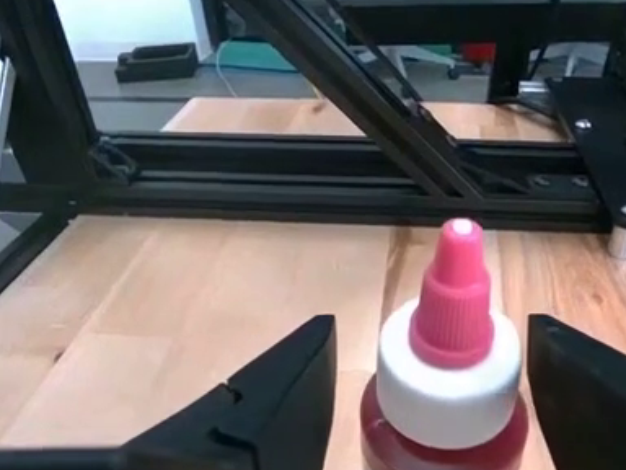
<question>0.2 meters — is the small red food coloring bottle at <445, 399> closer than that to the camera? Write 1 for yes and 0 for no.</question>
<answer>1</answer>
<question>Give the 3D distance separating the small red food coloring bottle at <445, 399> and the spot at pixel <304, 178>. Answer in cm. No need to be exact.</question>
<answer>23 centimeters</answer>
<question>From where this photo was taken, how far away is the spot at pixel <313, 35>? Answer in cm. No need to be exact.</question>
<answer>24 centimeters</answer>
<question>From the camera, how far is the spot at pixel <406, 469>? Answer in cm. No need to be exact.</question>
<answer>10 centimeters</answer>
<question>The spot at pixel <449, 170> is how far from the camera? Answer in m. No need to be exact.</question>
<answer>0.27 meters</answer>
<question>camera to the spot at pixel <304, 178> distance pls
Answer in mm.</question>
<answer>307 millimeters</answer>
